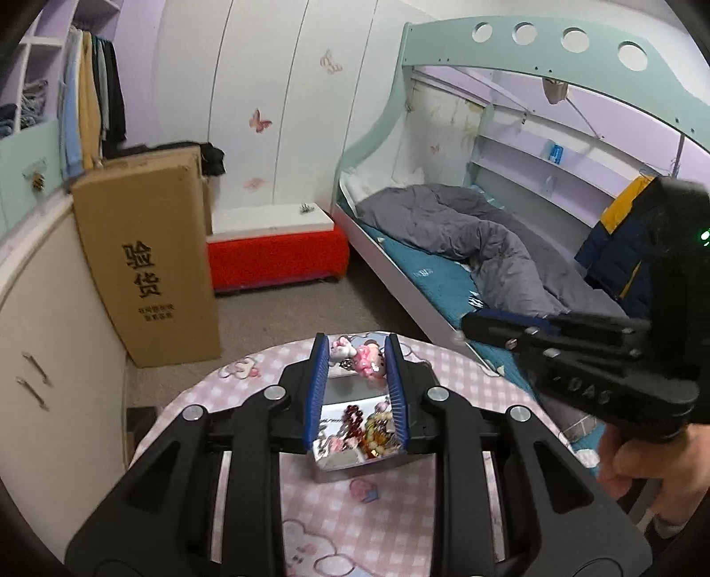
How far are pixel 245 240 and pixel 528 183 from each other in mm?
1822

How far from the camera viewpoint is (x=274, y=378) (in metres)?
0.307

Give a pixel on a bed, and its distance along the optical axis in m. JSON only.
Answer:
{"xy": [443, 248], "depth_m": 1.212}

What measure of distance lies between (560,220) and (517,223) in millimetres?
438

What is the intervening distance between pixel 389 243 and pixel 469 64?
95.3cm

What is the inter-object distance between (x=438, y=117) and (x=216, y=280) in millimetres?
1726

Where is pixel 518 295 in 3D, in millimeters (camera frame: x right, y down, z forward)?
(540, 73, 806)

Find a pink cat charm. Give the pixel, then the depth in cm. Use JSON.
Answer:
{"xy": [360, 355], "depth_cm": 11.8}

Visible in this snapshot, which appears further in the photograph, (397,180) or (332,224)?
(397,180)

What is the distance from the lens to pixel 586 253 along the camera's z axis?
1074 mm

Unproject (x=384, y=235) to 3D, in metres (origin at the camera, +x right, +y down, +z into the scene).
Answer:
(0.135, -0.186, 1.325)

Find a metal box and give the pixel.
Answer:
(337, 462)

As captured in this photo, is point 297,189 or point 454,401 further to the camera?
point 297,189

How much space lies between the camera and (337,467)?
179 millimetres

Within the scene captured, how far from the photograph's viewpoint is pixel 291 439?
63mm

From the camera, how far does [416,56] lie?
1.154 metres

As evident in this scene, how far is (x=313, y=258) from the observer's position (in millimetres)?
1442

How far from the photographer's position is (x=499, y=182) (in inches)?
72.18

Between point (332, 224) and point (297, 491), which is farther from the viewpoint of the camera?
point (332, 224)

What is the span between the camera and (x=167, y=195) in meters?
0.625
